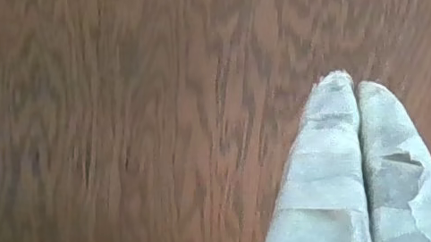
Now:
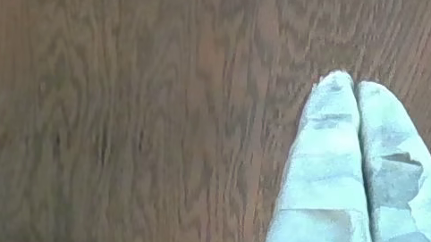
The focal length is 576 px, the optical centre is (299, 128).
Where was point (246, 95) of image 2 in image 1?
[242, 107]
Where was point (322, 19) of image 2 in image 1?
[327, 21]
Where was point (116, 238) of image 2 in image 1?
out of view
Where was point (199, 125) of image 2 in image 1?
[191, 141]
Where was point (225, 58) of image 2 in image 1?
[219, 66]
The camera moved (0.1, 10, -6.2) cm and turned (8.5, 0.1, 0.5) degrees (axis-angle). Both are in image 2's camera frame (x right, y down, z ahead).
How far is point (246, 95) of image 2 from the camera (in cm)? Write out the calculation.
In image 1: (242, 107)
Lens distortion: small
With the camera's turn undone = (242, 107) rotated by (-8.5, -0.1, -0.5) degrees = (241, 193)
Disparity in y = 193 - 95 = 98 px
Pixels from centre = 193 - 128 = 65 px
Depth = (focal length × move down - pixels from centre × move ahead) / disparity = (576 × 10 - 65 × (-6.2)) / 98 = (5760 - (-403)) / 98 = 6163 / 98 = 62.9 cm
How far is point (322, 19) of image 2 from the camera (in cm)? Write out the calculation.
In image 1: (327, 21)
Lens distortion: small
With the camera's turn undone = (327, 21) rotated by (-8.5, -0.1, -0.5) degrees = (325, 107)
Disparity in y = 107 - 19 = 88 px
Pixels from centre = 107 - 128 = -21 px
Depth = (focal length × move down - pixels from centre × move ahead) / disparity = (576 × 10 - (-21) × (-6.2)) / 88 = (5760 - 130.2) / 88 = 5629.8 / 88 = 64.0 cm
